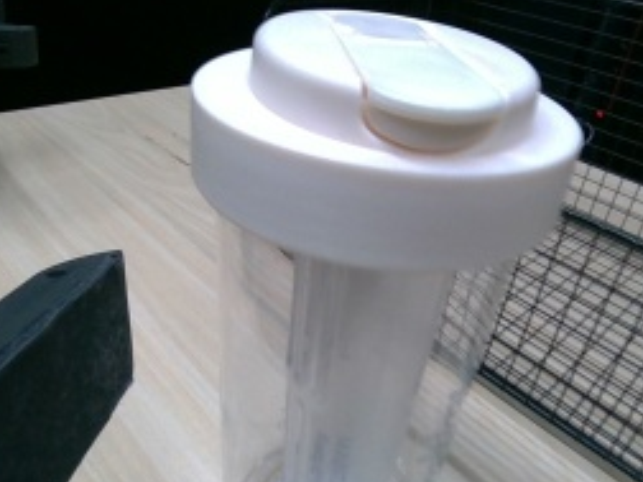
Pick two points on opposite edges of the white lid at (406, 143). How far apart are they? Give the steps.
Physical span ≈ 7.4 cm
Opposite edges: (193, 117), (572, 164)
Span in the image = √((572 − 193)² + (164 − 117)²) = 382 px
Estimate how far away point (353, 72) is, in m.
0.098
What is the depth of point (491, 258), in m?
0.104
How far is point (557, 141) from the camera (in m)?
0.109
